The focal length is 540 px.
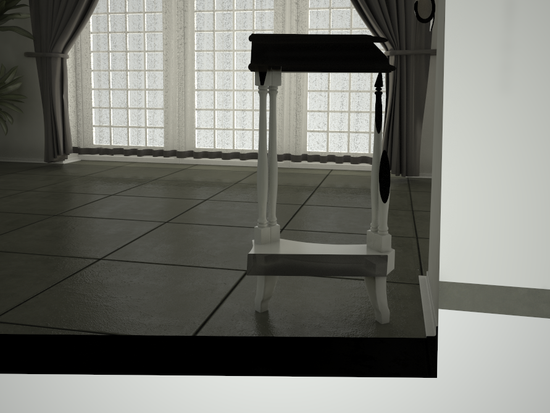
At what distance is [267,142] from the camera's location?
4365 mm

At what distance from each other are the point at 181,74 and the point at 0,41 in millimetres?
1771

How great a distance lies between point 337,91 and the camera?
4.18m

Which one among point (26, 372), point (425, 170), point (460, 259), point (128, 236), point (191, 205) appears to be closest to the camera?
point (26, 372)

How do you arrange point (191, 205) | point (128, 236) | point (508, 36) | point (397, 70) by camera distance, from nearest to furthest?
point (508, 36) → point (128, 236) → point (191, 205) → point (397, 70)

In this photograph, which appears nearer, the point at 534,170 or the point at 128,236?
the point at 534,170

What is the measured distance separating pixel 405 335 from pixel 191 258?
3.09 feet

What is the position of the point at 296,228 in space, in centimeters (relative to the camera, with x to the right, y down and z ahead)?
(10, 10, 262)

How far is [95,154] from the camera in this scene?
470cm

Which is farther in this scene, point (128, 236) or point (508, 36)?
point (128, 236)

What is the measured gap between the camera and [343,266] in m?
1.56

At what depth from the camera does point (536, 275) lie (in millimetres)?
1837

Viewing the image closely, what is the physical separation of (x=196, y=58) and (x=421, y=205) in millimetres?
2196

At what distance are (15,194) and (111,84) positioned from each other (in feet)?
4.91

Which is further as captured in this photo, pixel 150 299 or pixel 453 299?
pixel 453 299

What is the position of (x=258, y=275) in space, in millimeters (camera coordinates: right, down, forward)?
(-44, 183, 1482)

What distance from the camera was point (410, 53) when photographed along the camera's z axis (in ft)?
12.2

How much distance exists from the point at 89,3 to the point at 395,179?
280 cm

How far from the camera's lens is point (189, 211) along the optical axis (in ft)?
9.71

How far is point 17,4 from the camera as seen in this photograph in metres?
4.64

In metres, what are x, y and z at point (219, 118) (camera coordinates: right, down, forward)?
(-0.46, -0.72, 4.43)

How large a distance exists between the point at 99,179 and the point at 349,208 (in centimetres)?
196

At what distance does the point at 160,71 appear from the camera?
4.43 metres
